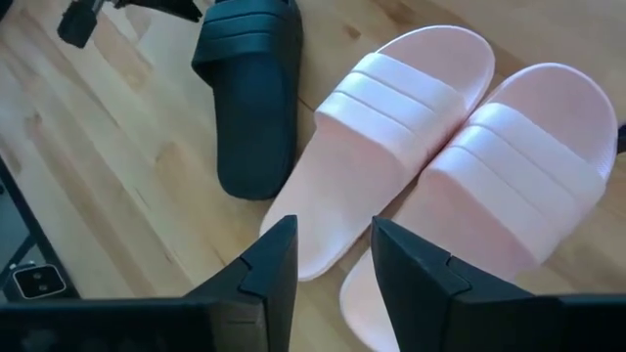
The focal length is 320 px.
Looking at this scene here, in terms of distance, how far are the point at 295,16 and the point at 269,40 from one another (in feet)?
0.17

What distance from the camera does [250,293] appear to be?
0.06 m

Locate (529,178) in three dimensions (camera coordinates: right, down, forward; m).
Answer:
(0.139, 0.001, 0.202)

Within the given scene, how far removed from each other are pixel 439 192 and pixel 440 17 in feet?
0.55

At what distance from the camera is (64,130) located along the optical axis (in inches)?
17.29

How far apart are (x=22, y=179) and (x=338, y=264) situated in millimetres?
479

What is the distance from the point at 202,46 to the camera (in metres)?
0.31

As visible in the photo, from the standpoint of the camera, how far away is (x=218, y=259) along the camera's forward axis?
336mm

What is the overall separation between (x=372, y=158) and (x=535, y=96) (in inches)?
4.83

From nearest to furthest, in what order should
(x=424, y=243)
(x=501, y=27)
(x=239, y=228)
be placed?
(x=424, y=243) < (x=501, y=27) < (x=239, y=228)

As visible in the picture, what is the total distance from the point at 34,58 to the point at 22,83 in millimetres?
43

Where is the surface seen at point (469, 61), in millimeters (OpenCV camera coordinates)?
(123, -90, 248)

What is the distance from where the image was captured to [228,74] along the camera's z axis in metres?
0.30

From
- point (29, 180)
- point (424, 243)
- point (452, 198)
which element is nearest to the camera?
point (424, 243)

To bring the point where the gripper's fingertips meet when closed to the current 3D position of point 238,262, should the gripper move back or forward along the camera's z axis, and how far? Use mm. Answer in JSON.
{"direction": "back", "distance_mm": 39}

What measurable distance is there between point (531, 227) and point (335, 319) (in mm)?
178

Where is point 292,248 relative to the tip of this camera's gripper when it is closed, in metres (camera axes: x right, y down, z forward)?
(-0.015, 0.000, -0.026)

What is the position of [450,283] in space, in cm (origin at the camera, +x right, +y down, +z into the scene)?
(2.8, 2.1, 6.4)

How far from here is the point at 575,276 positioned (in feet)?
0.77

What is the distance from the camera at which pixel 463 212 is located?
0.724 ft

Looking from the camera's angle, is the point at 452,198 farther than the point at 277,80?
No

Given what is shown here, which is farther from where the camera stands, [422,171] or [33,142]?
[33,142]

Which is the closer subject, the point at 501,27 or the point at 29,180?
the point at 501,27

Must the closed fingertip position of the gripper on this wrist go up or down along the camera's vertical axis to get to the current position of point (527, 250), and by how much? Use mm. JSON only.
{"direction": "down", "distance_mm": 29}

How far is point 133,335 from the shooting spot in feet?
0.11

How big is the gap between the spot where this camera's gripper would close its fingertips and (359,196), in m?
0.17

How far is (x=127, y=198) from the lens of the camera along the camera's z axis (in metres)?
0.39
